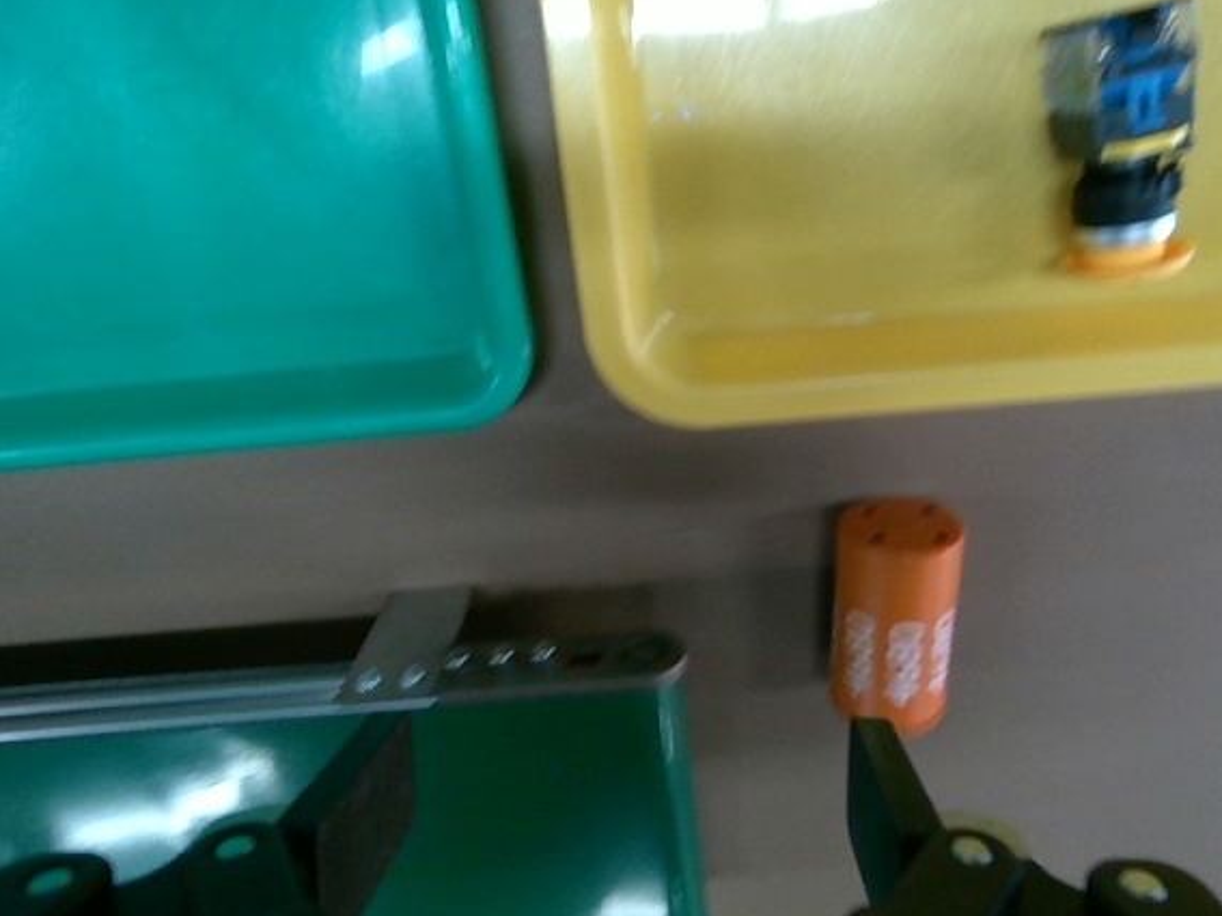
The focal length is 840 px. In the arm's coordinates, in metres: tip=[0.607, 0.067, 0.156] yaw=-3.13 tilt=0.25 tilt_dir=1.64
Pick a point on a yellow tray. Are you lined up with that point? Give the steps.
Yellow tray: at (820, 182)
Going straight down, the gripper lands at: (653, 452)
Error right in the image ≈ 0.057 m
Error up in the image ≈ 0.097 m
Image right, in the arm's axes = (cos(yaw), sin(yaw)) = (cos(-3.13), sin(-3.13)) = (-1.000, -0.012)
Image up, in the arm's axes = (-sin(yaw), cos(yaw)) = (0.012, -1.000)
Move = error right · image right + error up · image up = 0.057 · (-1.000, -0.012) + 0.097 · (0.012, -1.000) = (-0.056, -0.098) m
New position = tip + move = (0.607, 0.067) + (-0.056, -0.098) = (0.551, -0.031) m
Length of the move = √((-0.056)² + (-0.098)²) = 0.113 m
Lined up (within 0.02 m)? 0.113 ≥ 0.02, so no
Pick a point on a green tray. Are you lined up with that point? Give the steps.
Green tray: at (259, 240)
Going straight down, the gripper lands at: (653, 452)
Error right in the image ≈ -0.131 m
Error up in the image ≈ 0.081 m
Image right, in the arm's axes = (cos(yaw), sin(yaw)) = (cos(-3.13), sin(-3.13)) = (-1.000, -0.012)
Image up, in the arm's axes = (-sin(yaw), cos(yaw)) = (0.012, -1.000)
Move = error right · image right + error up · image up = -0.131 · (-1.000, -0.012) + 0.081 · (0.012, -1.000) = (0.132, -0.079) m
New position = tip + move = (0.607, 0.067) + (0.132, -0.079) = (0.739, -0.012) m
Length of the move = √(0.132² + (-0.079)²) = 0.154 m
Lined up (within 0.02 m)? 0.154 ≥ 0.02, so no
